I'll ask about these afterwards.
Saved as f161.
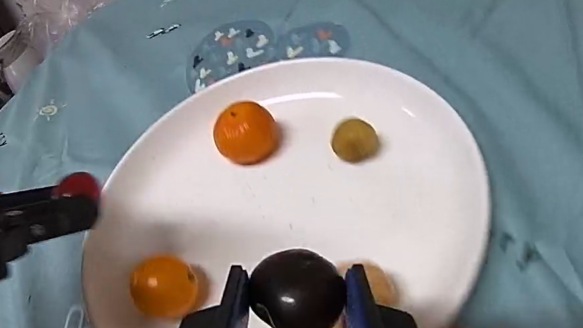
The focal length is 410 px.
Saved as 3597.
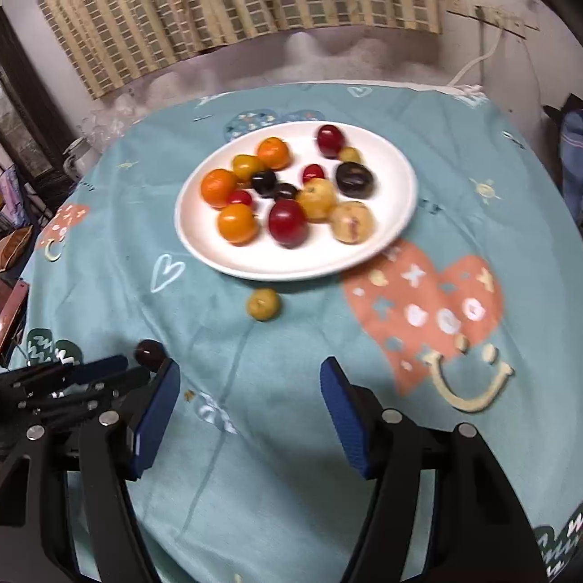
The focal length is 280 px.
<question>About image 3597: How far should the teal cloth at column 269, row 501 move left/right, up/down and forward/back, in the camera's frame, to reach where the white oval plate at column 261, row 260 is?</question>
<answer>Left: 0.3 cm, up: 17.8 cm and forward: 10.1 cm.</answer>
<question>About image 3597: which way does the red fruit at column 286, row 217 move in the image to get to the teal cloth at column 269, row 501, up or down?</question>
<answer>Down.</answer>
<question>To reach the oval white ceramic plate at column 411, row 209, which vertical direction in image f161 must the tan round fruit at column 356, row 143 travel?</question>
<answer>Down.</answer>
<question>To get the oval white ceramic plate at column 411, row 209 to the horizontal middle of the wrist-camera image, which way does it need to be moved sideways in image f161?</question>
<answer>Left.</answer>
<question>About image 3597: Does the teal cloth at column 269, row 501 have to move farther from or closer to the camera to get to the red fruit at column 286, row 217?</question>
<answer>Farther.</answer>
